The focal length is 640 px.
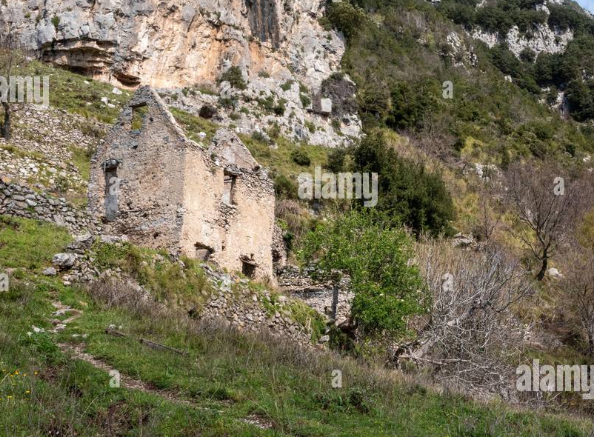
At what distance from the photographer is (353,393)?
10645mm

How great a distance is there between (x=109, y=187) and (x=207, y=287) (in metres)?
4.58

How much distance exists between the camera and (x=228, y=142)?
19.7 m

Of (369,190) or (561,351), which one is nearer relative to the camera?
(561,351)

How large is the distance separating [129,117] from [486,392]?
1232cm

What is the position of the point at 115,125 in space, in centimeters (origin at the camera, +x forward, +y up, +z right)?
(1863, 264, -512)

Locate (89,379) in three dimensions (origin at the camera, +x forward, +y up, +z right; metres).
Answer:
(9.39, -2.30, -2.95)

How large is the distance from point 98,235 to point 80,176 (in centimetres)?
1400

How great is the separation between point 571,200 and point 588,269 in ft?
24.1

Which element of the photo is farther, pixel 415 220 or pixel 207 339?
pixel 415 220

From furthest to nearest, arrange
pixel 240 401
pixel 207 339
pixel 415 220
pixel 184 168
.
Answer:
pixel 415 220 > pixel 184 168 > pixel 207 339 > pixel 240 401

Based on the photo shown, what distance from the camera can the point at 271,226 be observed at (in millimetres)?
20561

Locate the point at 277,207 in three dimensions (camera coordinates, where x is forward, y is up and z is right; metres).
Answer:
(29.93, 0.53, -0.89)

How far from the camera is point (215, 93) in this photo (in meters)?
44.2

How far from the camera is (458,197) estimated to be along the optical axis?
4046 centimetres

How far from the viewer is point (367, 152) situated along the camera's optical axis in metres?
35.0

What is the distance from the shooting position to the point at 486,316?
2039 centimetres

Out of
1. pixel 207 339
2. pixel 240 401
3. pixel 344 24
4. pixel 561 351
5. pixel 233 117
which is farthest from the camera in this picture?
pixel 344 24

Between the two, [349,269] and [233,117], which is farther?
[233,117]

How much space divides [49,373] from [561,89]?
79210 mm

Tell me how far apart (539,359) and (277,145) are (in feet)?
73.3

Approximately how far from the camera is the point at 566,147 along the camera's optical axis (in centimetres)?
5390

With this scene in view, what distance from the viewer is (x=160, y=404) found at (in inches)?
341
